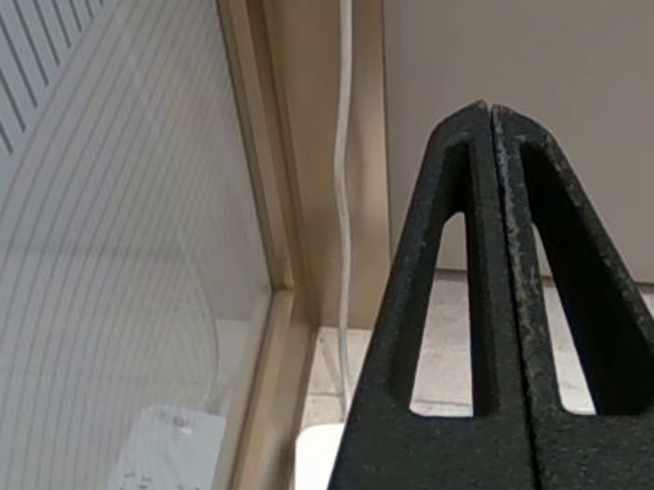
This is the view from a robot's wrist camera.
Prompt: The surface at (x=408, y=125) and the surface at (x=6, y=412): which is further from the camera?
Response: The surface at (x=408, y=125).

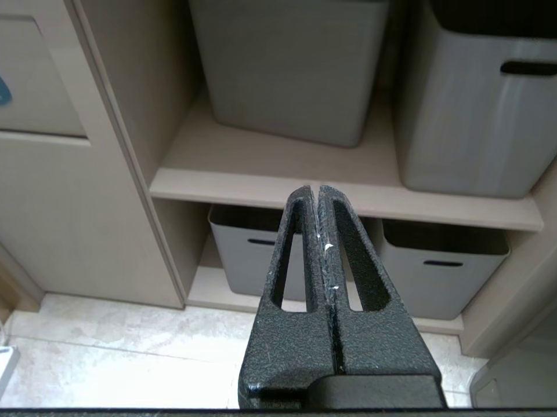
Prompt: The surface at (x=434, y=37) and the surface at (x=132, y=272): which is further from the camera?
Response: The surface at (x=132, y=272).

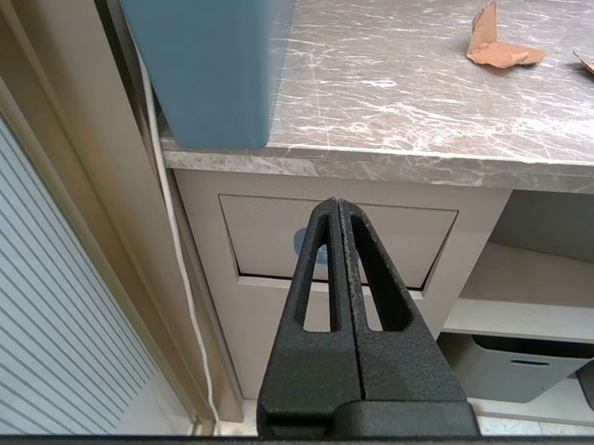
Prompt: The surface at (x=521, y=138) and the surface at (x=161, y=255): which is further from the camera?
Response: The surface at (x=161, y=255).

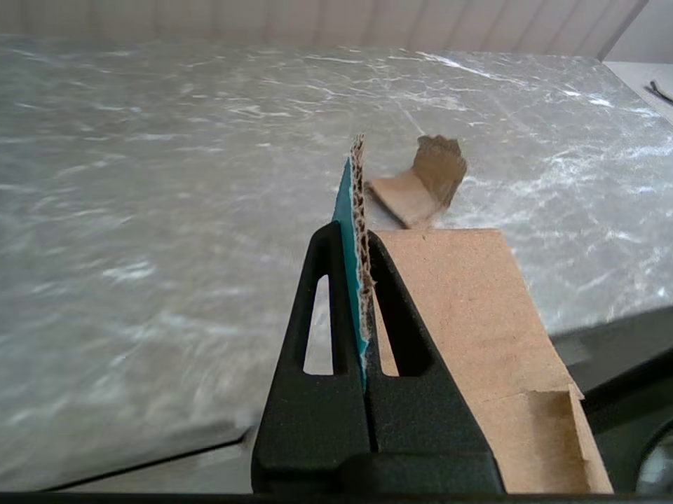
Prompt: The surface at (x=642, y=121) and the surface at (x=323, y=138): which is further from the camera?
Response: The surface at (x=642, y=121).

